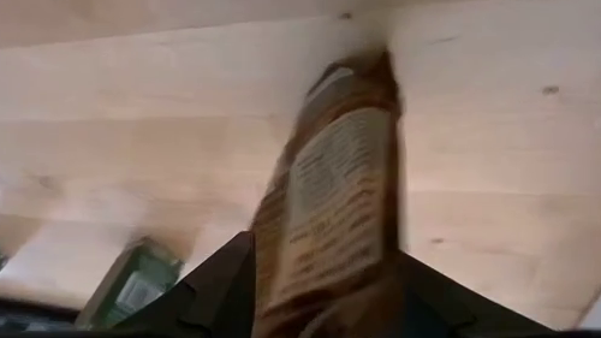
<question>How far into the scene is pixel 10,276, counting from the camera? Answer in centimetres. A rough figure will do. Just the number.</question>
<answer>40</answer>
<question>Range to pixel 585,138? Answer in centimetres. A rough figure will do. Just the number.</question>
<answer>17</answer>
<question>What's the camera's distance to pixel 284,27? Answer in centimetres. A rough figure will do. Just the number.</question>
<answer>16</answer>
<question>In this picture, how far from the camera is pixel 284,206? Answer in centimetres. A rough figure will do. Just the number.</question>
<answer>12</answer>
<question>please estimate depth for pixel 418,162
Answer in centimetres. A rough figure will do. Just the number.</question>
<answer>19</answer>
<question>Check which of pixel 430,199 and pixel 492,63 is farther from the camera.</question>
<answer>pixel 430,199</answer>
